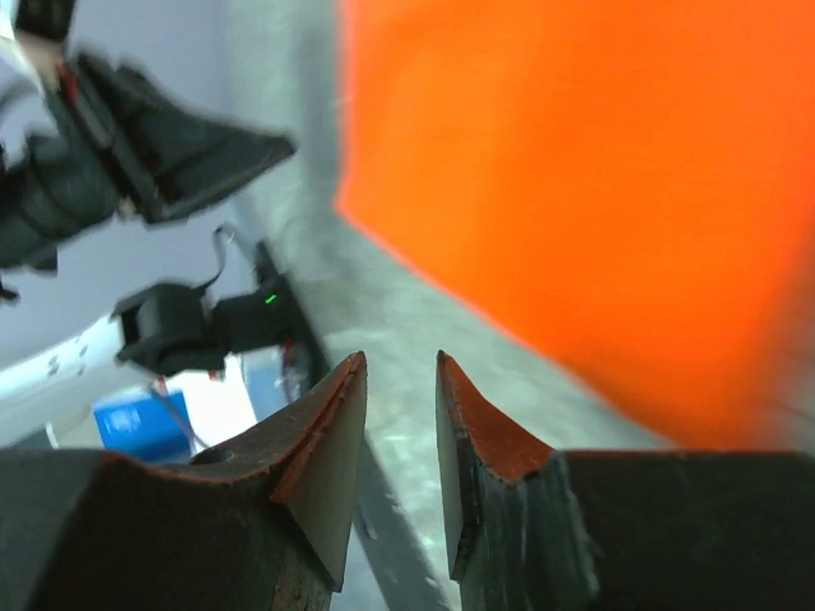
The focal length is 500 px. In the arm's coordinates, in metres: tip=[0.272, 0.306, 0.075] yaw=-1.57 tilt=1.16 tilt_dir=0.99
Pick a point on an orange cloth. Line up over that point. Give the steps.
Orange cloth: at (592, 166)
Where the gripper would land: (529, 335)
Error right in the picture ≈ 0.020 m
Error up in the picture ≈ 0.057 m
Picture right, in the arm's axes = (cos(yaw), sin(yaw)) = (cos(-1.57), sin(-1.57)) = (0.001, -1.000)
Picture up, in the arm's axes = (-sin(yaw), cos(yaw)) = (1.000, 0.001)
Move = error right * picture right + error up * picture up = 0.020 * (0.001, -1.000) + 0.057 * (1.000, 0.001) = (0.057, -0.020) m
New position = tip + move = (0.272, 0.306) + (0.057, -0.020) = (0.329, 0.286) m
Length of the move = sqrt(0.057^2 + (-0.020)^2) = 0.060 m
Lined up before the move (within 0.02 m)? 0.060 >= 0.02, so no
